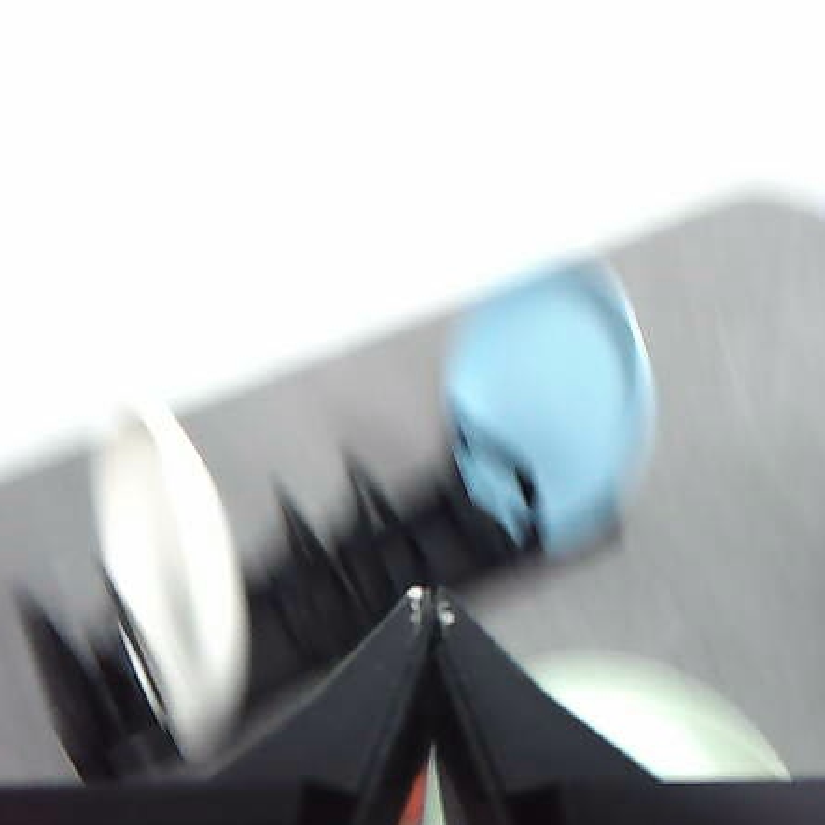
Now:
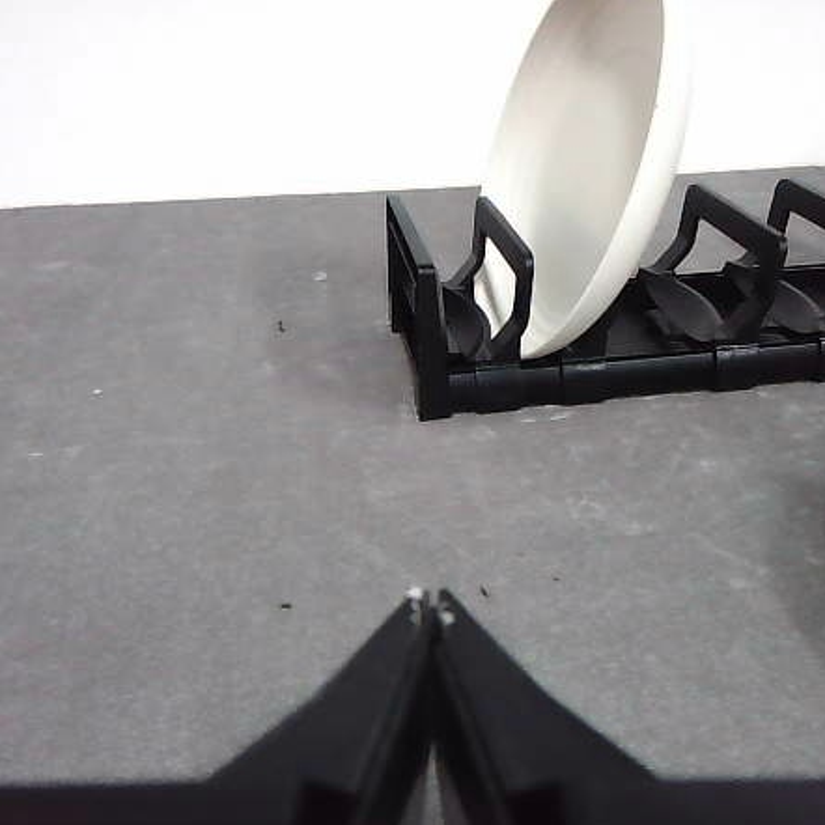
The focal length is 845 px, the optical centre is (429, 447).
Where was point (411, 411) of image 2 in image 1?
hidden
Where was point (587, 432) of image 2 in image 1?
hidden
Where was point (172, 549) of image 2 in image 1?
out of view
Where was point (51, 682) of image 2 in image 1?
out of view
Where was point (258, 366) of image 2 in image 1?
out of view
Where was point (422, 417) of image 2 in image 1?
hidden
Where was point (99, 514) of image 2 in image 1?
out of view
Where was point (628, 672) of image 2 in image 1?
out of view
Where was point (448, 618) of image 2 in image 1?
on the gripper
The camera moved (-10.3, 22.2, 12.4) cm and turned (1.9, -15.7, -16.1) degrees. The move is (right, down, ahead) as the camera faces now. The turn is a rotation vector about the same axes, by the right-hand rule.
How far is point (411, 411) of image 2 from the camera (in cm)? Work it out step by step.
Match in image 1: hidden, so can't triangulate
Depth by eye ≈ 42.4 cm
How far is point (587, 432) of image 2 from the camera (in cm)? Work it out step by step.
Match in image 1: hidden, so can't triangulate
Depth by eye ≈ 40.9 cm
